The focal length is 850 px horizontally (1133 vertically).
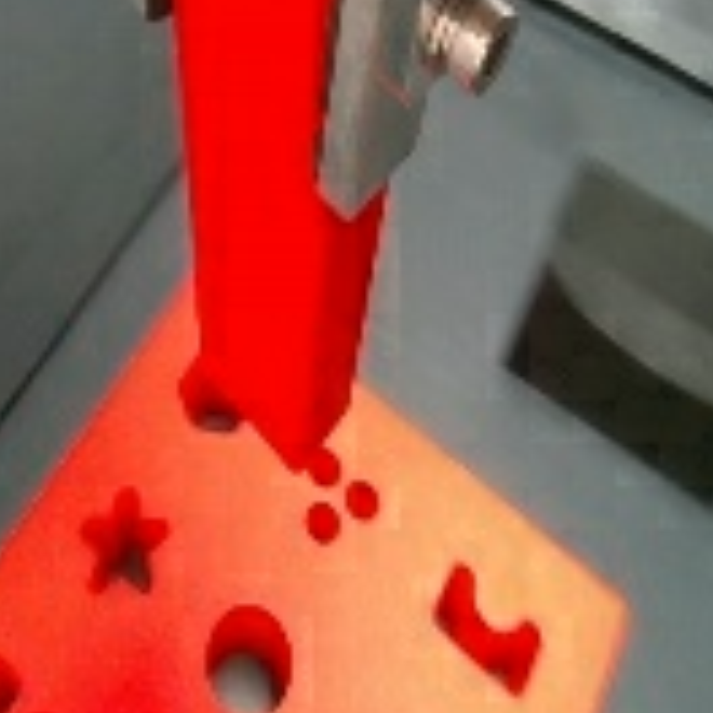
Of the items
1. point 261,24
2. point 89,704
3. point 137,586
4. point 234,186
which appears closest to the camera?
point 261,24

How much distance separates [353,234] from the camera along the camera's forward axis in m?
0.17

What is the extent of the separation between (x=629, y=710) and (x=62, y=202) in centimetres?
33.9

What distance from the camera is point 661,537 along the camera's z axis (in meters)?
0.47

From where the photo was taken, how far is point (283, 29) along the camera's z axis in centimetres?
13.6

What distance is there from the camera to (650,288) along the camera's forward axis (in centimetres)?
52.0

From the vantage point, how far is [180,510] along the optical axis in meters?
0.38

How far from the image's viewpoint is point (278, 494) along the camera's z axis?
15.26 inches

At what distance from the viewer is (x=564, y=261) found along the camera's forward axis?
1.714ft

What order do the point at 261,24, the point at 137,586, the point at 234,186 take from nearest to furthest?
the point at 261,24
the point at 234,186
the point at 137,586

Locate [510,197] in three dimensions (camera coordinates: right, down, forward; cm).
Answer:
(9.4, -7.5, 54.5)

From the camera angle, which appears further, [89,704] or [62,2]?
[62,2]

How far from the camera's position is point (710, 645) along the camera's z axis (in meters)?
0.45

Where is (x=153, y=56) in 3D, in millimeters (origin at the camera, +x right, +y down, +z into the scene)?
(-121, -135, 489)

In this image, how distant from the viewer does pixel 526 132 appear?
1.865 ft

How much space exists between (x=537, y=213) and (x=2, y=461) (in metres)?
0.33

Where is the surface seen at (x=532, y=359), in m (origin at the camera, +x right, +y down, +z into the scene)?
(0.092, 0.000, 0.479)

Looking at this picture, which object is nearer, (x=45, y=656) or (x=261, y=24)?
(x=261, y=24)

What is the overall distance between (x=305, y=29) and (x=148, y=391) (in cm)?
28.5

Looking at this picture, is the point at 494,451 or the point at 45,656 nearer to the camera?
the point at 45,656

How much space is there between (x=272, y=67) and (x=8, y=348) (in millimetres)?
330

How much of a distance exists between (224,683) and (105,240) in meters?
0.20

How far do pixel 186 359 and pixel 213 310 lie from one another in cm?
20.0
